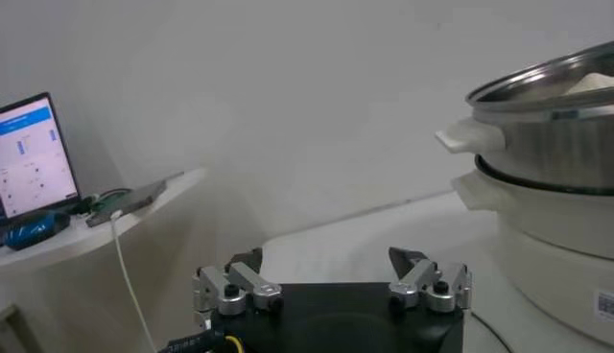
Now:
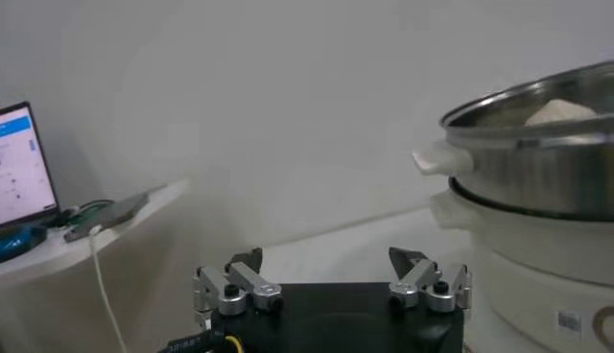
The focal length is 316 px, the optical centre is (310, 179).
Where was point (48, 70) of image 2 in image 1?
[66, 60]
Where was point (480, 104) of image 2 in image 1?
[509, 80]
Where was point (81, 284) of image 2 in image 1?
[103, 271]
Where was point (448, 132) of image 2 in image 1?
[475, 108]
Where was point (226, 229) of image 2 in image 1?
[243, 217]
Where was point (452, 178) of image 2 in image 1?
[478, 158]
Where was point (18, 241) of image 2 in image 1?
[43, 226]
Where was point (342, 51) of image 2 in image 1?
[358, 32]
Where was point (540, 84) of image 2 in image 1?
[575, 59]
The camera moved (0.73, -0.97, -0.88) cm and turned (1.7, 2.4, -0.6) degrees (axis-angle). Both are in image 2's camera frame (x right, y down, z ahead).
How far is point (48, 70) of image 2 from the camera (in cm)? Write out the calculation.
In image 1: (66, 60)
Lens distortion: small
Without the rotation = (66, 60) rotated by (-1.7, -2.4, 0.6) degrees = (48, 64)
Parallax in y = 64 − 70 = -6 px, too small to triangulate
Depth ≈ 68.5 cm
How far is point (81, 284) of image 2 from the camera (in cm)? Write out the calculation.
In image 1: (103, 271)
Lens distortion: small
Without the rotation = (103, 271) rotated by (-1.7, -2.4, 0.6) degrees = (80, 282)
Parallax in y = 282 − 284 = -2 px, too small to triangulate
Depth ≈ 83.2 cm
